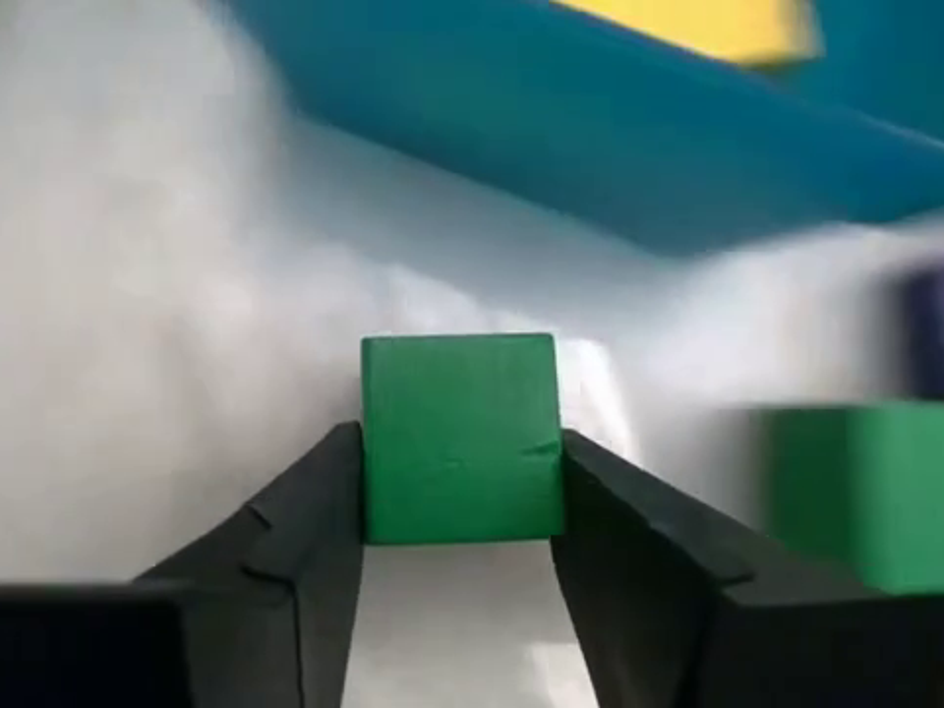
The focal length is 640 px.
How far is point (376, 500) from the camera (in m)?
0.091
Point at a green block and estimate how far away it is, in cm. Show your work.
Location: (459, 392)
Edge pixels: (460, 337), (465, 541)
Span in the image = √((465 − 460)² + (541 − 337)²) = 204 px
True span ≈ 3.0 cm
Depth = focal length × true span / span in the image = 640 × 3.0 / 204 = 9.4 cm
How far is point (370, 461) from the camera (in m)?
0.092
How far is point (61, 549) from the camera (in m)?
0.127
